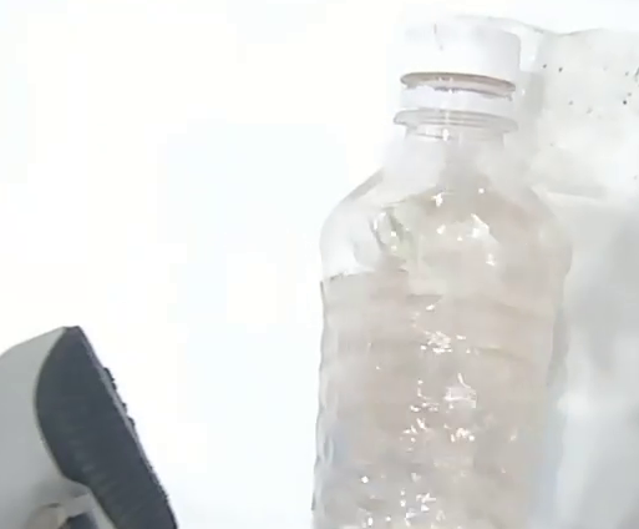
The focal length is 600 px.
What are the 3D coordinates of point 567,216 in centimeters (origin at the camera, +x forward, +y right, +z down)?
(17.7, 7.5, -1.5)

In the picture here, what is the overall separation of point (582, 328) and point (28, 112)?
0.701 feet

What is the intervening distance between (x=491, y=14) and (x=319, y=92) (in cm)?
5.8

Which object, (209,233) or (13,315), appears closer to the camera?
(209,233)

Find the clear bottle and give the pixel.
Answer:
(440, 281)

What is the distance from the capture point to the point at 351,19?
19.4cm

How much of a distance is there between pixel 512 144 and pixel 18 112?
0.182 meters

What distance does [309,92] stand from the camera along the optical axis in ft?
0.663

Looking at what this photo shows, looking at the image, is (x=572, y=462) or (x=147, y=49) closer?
(x=572, y=462)

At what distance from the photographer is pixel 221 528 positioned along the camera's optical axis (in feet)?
0.788

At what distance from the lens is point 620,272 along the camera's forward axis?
174 millimetres

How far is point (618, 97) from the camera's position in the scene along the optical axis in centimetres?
16.9

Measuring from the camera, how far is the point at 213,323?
227mm

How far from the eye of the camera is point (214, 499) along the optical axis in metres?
0.239

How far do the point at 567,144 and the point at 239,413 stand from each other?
5.88 inches

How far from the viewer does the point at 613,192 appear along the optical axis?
0.564 ft

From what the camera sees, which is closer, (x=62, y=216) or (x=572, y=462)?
(x=572, y=462)

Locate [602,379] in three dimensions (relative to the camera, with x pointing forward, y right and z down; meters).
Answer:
(0.179, 0.091, 0.036)
